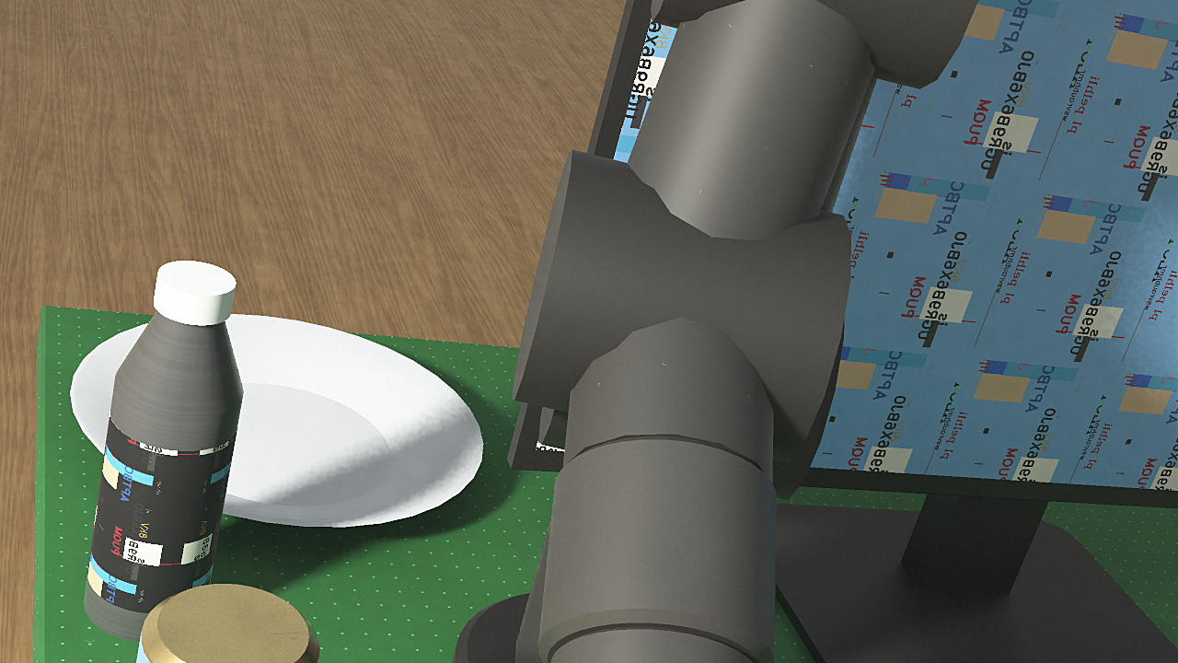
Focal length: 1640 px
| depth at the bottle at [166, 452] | 64.3 cm |
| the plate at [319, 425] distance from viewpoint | 86.7 cm |
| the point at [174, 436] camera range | 64.0 cm |
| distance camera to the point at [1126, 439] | 83.1 cm |
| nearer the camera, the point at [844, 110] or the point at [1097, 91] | the point at [844, 110] |
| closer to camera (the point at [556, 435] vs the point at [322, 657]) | the point at [556, 435] |
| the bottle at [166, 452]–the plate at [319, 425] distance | 22.5 cm |
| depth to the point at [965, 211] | 73.5 cm |
